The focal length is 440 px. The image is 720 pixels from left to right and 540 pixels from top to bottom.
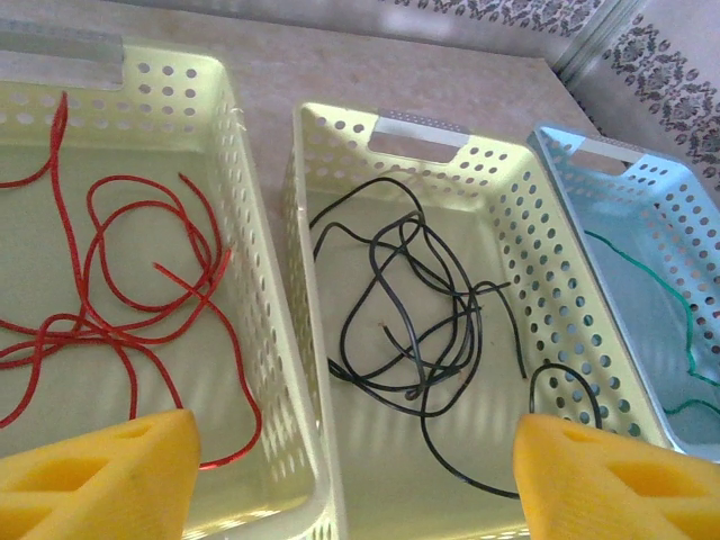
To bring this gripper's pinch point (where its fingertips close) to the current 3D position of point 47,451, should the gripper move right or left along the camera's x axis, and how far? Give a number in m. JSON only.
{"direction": "left", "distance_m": 0.052}

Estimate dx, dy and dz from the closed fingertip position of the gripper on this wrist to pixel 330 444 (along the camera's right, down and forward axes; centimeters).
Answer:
(-1.0, 3.9, 9.5)

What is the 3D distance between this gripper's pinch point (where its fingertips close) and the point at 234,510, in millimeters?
179

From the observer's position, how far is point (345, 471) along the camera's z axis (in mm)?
264

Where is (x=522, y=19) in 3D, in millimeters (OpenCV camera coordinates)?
(240, -359, 619)

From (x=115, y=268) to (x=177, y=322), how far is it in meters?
0.054

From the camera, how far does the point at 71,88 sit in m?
0.282

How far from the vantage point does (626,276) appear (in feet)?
1.521

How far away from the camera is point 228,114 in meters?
0.286

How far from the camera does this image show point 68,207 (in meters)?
0.290

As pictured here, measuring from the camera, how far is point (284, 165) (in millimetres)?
379

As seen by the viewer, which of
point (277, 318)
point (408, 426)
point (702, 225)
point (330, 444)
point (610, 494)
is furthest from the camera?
point (702, 225)

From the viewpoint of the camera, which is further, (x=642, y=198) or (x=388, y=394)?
(x=642, y=198)

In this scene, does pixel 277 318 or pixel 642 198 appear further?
pixel 642 198

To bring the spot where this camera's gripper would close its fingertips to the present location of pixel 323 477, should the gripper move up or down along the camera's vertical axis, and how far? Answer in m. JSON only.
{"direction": "down", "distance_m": 0.050}

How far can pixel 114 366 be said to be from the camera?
250 millimetres

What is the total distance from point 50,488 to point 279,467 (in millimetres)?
166

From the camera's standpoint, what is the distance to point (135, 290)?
277 mm

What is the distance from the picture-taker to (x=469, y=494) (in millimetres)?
284

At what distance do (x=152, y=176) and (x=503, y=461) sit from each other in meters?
0.324

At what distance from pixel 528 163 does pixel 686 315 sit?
24.6cm

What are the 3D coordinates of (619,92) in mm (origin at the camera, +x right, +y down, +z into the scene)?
(406, -275, 666)

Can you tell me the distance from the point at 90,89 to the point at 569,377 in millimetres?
386

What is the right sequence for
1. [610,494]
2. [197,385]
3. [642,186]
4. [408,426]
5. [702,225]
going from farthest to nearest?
[642,186] → [702,225] → [408,426] → [197,385] → [610,494]

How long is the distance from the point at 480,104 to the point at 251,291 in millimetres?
425

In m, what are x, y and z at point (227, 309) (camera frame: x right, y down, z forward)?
(-0.082, 0.024, 0.290)

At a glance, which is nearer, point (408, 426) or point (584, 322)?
point (408, 426)
